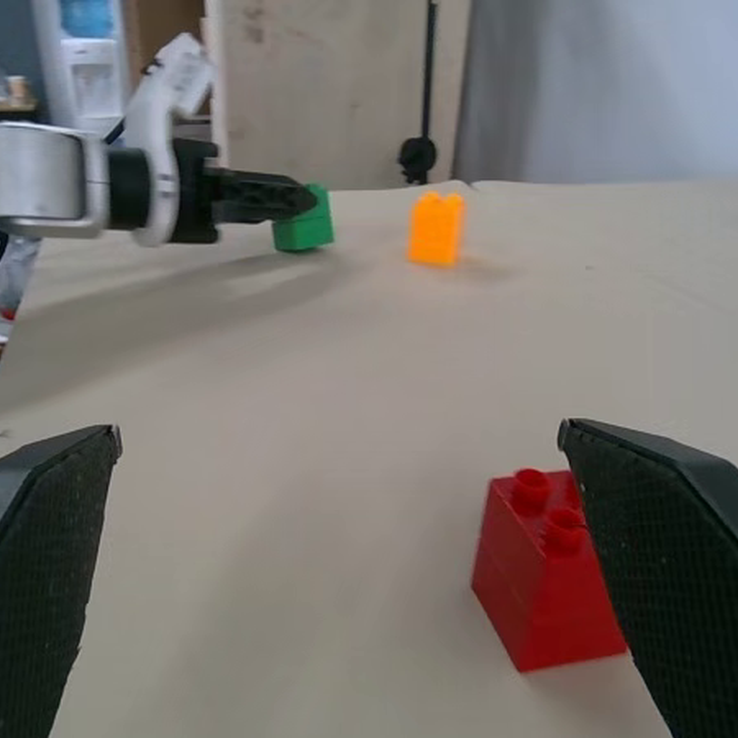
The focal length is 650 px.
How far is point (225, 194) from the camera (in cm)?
38.9
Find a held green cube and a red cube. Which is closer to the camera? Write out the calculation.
Held green cube: pixel (304, 223), depth: about 44.2 cm
Red cube: pixel (551, 566), depth: about 14.3 cm
Comparison: 14.3 < 44.2
Closer: red cube
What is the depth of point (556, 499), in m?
0.160
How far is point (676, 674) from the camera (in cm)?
7.3
